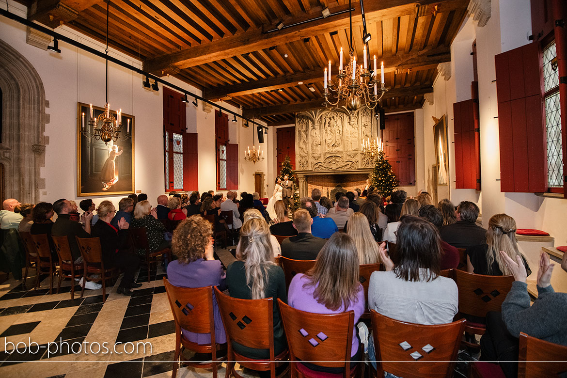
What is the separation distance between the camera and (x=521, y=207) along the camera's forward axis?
379 cm

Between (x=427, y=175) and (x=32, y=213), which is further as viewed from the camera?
(x=427, y=175)

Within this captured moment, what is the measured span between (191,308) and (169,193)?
7300mm

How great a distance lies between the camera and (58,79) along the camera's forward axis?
5.50m

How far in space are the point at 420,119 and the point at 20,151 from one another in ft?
43.9

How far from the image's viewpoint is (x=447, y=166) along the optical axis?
23.1 ft

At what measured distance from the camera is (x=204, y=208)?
234 inches

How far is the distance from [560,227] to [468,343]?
7.41 feet

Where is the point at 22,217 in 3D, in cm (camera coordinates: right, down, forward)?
(-423, 46, 429)

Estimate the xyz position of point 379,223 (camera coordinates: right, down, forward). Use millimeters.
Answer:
(1444, 520, 3973)

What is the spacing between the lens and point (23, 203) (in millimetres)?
4973

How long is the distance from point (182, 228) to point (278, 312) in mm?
987

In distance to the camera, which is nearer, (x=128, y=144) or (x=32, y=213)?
(x=32, y=213)

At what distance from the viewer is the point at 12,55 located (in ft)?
15.8

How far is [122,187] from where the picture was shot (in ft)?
22.3

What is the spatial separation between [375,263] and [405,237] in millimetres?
812

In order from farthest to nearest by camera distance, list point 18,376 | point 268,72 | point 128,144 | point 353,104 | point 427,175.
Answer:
point 427,175 > point 268,72 > point 128,144 > point 353,104 > point 18,376

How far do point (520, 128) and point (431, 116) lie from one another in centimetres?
705

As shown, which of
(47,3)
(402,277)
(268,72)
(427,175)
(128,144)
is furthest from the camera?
(427,175)

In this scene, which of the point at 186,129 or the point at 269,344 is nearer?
the point at 269,344

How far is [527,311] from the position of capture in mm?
1240

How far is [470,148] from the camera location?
17.8ft

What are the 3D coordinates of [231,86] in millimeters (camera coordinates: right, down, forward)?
(-1834, -3626, 9406)
